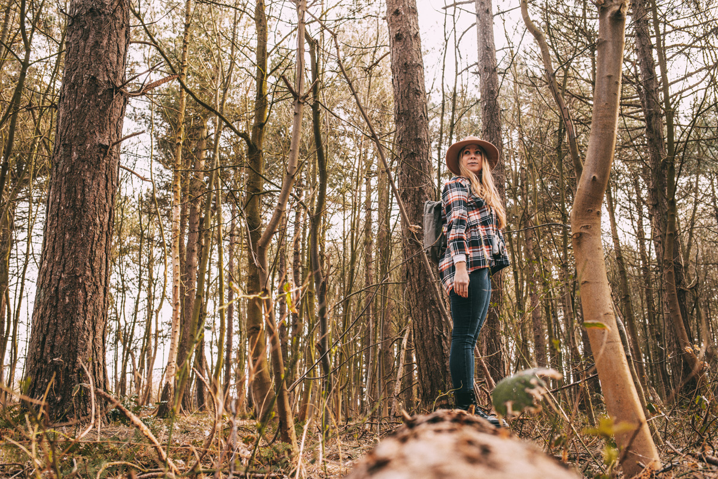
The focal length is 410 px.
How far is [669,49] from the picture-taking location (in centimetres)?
653

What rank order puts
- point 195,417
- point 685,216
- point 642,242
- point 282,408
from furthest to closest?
1. point 685,216
2. point 642,242
3. point 195,417
4. point 282,408

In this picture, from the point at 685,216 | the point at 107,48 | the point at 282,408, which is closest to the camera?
the point at 282,408

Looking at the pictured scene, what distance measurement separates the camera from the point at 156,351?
15.3 ft

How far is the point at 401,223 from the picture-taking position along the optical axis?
370 centimetres

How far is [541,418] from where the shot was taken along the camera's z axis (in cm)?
344

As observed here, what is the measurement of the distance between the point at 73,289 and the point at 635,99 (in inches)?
398

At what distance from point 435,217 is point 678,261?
513cm

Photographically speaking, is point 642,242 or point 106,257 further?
point 642,242

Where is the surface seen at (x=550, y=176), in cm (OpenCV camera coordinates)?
(402, -131, 862)

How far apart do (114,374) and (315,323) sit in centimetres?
1020

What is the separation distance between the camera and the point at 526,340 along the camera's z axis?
5023 mm

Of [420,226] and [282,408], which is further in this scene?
[420,226]

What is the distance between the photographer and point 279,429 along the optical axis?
228 centimetres

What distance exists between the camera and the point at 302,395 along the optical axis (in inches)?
168

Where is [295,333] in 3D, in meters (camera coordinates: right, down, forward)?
(-0.34, 0.51, 2.21)

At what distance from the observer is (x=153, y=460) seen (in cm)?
220

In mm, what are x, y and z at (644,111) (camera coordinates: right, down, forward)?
(4658, -2087, 6719)

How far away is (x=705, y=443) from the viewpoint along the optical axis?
62.6 inches

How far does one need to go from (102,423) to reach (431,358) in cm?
271

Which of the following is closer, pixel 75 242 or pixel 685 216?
pixel 75 242

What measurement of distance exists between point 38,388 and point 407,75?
3936 millimetres

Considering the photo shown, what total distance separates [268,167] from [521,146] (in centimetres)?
573
